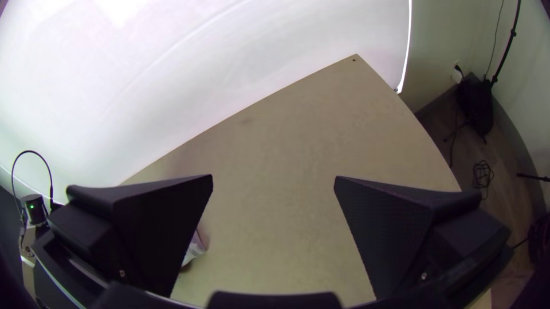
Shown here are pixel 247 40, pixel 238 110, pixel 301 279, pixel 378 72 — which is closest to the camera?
pixel 301 279

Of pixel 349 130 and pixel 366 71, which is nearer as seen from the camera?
pixel 349 130

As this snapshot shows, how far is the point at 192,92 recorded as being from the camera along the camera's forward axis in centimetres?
43.3

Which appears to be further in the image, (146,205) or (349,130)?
(349,130)

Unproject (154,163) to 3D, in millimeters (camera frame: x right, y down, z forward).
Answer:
(-364, 101, 518)

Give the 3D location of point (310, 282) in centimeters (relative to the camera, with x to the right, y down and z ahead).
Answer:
(5.9, 24.3, 23.9)

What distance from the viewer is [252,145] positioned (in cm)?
41.2

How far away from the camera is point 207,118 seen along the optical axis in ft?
1.648

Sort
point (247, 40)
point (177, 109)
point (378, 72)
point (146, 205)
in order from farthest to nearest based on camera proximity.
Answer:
point (378, 72)
point (177, 109)
point (247, 40)
point (146, 205)

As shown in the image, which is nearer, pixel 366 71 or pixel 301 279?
pixel 301 279

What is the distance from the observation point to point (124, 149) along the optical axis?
1.551ft

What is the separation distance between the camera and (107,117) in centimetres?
37.5

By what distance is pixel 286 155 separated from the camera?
372mm

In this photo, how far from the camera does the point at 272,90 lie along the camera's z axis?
19.74 inches

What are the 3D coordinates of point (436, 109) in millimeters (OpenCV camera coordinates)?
(1113, -148, 1004)

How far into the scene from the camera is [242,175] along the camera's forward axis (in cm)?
38.5

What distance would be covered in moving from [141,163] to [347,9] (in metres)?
0.748

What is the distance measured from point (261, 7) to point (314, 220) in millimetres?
401

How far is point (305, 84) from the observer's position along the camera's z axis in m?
0.439

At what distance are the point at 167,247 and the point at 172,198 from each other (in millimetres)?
21

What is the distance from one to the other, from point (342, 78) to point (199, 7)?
0.332m

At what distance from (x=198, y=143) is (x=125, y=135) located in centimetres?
23.0

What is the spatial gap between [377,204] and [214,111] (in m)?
0.477
